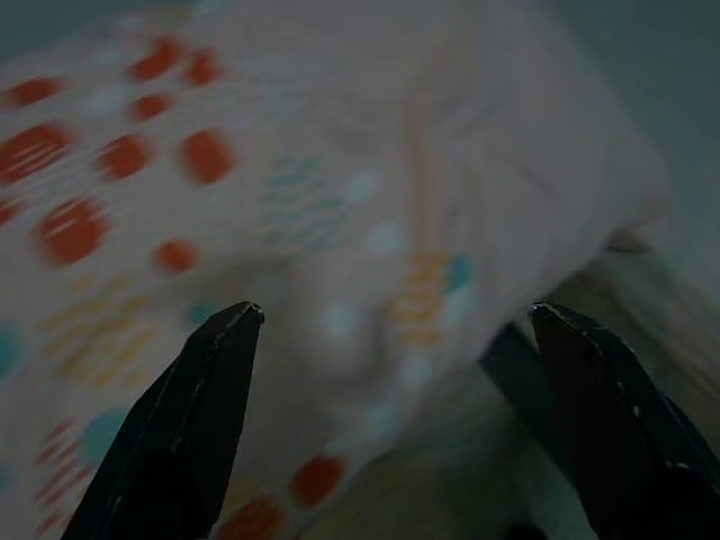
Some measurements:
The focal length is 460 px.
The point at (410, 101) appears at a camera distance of 31.4 cm.
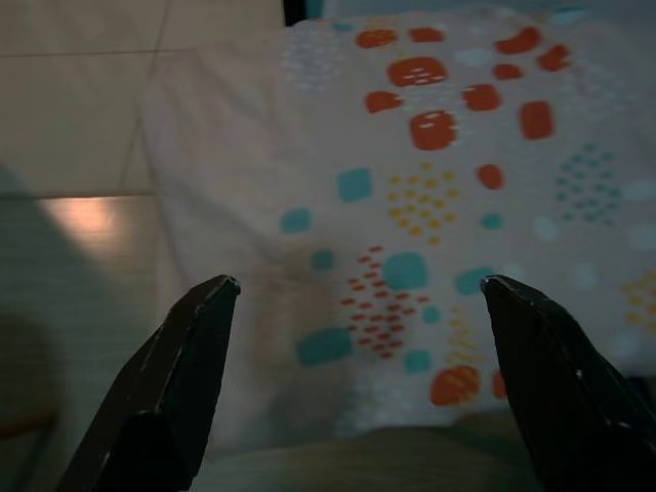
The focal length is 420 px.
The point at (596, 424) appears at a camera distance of 6.6 cm.
